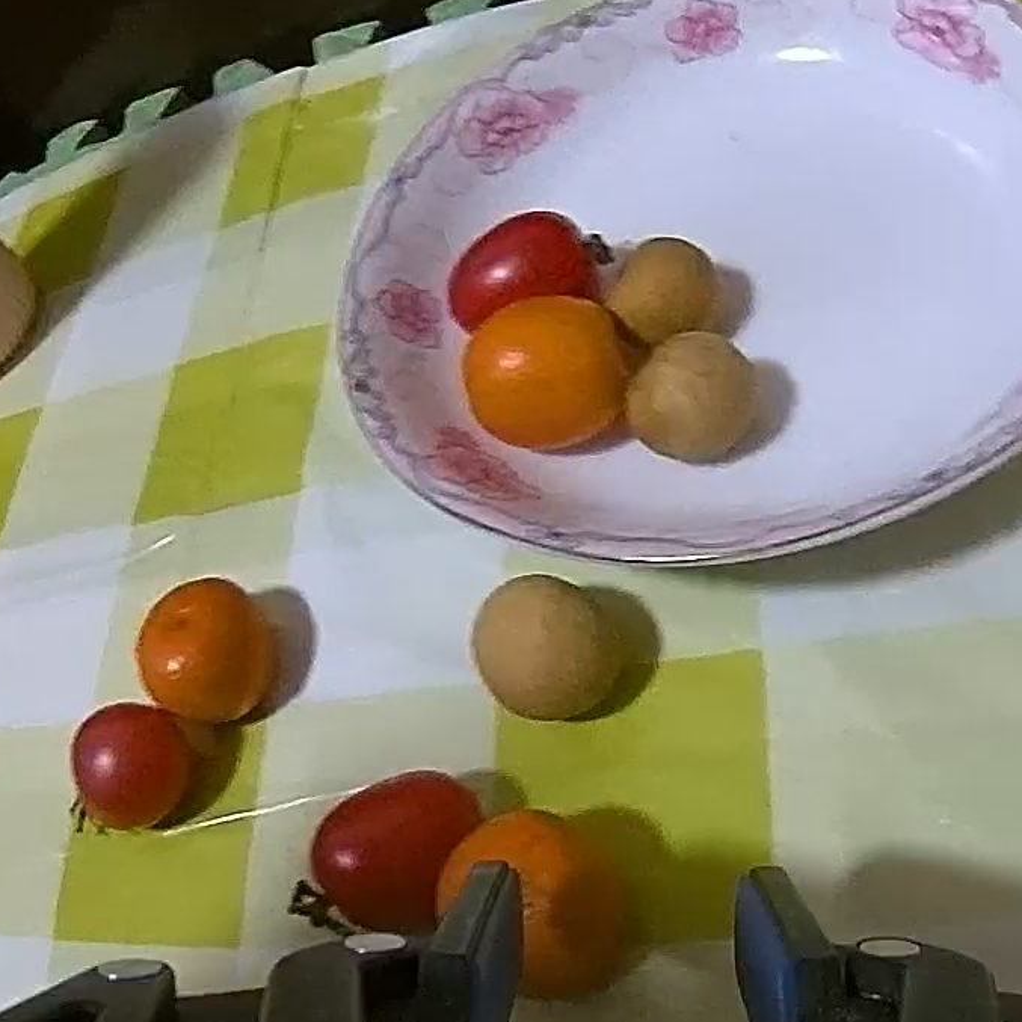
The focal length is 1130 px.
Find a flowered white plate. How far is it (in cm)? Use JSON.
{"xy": [917, 157], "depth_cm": 24.8}
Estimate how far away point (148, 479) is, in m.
0.291
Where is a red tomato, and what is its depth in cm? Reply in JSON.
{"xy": [390, 844], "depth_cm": 19.8}
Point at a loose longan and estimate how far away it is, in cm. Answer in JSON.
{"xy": [548, 664], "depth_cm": 20.9}
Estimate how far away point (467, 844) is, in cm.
19.1
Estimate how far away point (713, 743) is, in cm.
21.2
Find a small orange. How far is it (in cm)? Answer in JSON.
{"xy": [553, 918], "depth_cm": 18.0}
